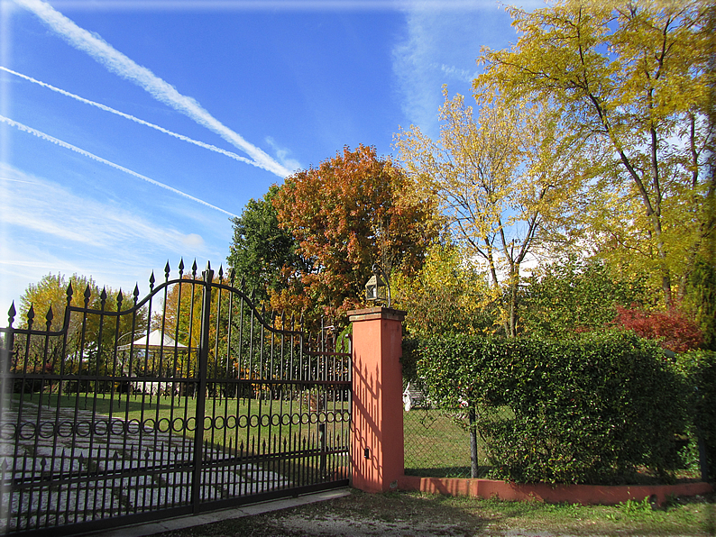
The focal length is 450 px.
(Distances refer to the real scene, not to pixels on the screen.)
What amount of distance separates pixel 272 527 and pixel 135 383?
2.11m

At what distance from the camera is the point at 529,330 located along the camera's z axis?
56.4 ft

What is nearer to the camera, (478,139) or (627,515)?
(627,515)

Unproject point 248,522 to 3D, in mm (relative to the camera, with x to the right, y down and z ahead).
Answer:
(-1138, 2636, 4703)

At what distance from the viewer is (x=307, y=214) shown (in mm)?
20328

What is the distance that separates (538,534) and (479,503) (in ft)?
3.62

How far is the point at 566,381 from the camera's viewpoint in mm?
5551

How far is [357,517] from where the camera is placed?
5000 mm

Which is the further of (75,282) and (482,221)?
(75,282)

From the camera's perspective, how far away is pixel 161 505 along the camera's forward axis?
4688 mm

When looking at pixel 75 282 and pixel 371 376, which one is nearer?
pixel 371 376

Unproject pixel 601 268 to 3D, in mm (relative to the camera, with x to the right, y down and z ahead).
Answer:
(9013, -17, 16797)

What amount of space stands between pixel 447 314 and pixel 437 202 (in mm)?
5929

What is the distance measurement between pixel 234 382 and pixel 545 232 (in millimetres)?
14786

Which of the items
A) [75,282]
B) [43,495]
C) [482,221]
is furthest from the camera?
[75,282]

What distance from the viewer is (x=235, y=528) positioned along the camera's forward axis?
178 inches

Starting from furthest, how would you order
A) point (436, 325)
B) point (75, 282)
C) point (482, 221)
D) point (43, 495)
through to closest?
point (75, 282) > point (482, 221) > point (436, 325) > point (43, 495)

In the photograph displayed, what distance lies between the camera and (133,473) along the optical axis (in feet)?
14.0

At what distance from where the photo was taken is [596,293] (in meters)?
16.4

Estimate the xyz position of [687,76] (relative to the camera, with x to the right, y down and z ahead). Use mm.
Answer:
(6606, -3859, 9078)

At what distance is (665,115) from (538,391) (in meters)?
7.14

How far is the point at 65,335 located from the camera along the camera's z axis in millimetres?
4012

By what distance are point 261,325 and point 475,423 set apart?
9.90 feet
